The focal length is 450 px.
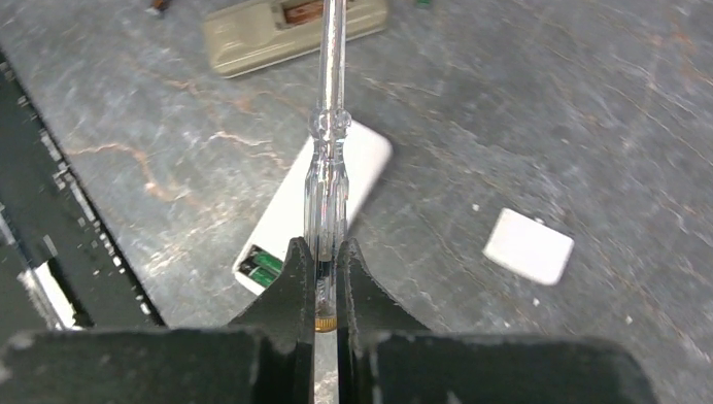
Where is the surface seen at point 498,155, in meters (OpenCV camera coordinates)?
(0.096, -0.032, 0.309)

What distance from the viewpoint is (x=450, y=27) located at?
0.321 meters

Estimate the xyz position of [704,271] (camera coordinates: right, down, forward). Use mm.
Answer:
(220, 44, 293)

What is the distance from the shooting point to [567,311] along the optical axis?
11.62 inches

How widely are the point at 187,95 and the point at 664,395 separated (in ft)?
1.242

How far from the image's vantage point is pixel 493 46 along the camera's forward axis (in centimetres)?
31.7

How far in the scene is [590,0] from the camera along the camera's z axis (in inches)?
12.48

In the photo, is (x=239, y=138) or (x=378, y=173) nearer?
(x=378, y=173)

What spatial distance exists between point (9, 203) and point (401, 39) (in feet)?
1.051

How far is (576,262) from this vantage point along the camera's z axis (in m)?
0.298

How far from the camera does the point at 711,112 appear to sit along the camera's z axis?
304mm

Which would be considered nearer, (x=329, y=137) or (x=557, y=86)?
(x=329, y=137)

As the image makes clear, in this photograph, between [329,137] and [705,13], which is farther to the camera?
[705,13]

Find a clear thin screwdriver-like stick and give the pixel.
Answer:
(329, 154)

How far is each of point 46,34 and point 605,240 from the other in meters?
0.443

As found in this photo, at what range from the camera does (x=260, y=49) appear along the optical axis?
308 mm

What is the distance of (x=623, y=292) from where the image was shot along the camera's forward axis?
29.4 centimetres

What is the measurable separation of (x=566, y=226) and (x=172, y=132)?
0.285 meters
